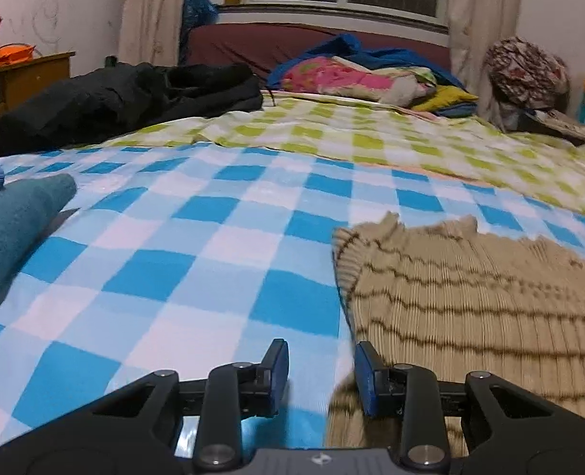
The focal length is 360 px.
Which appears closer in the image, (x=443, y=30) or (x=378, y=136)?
(x=378, y=136)

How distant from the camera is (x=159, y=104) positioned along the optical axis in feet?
2.319

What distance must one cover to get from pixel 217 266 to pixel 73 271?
11.9cm

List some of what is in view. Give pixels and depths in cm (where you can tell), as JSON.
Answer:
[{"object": "green checked blanket", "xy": [366, 140], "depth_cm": 63.3}, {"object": "blue-and-white checked sheet", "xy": [184, 259], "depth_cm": 26.1}, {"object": "black jacket", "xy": [126, 97], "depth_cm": 60.3}, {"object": "tan ribbed sweater", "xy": [500, 312]}]

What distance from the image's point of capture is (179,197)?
0.362 m

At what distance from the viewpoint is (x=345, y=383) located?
162 millimetres

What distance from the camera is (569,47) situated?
4.612ft

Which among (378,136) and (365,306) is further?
(378,136)

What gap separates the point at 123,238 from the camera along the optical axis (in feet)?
0.937

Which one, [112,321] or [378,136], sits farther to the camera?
[378,136]

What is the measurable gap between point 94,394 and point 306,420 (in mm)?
108

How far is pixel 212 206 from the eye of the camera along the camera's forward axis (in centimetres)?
34.7

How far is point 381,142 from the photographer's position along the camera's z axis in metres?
0.630

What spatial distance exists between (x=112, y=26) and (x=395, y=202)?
2378 mm

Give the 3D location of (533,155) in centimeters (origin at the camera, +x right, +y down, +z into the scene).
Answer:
(62.1, -23.1, 76.0)

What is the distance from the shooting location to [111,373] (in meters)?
0.160

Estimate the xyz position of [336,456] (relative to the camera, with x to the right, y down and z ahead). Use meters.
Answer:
(0.008, 0.041, 0.057)

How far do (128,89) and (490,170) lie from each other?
706 millimetres
